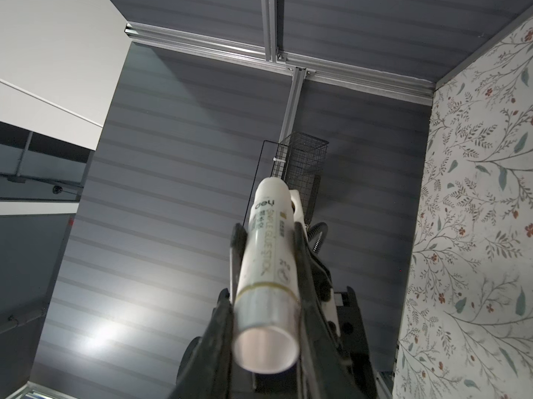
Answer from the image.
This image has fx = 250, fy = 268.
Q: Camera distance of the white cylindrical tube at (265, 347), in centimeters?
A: 8.7 centimeters
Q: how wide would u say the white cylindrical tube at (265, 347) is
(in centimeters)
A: 2.4 centimeters
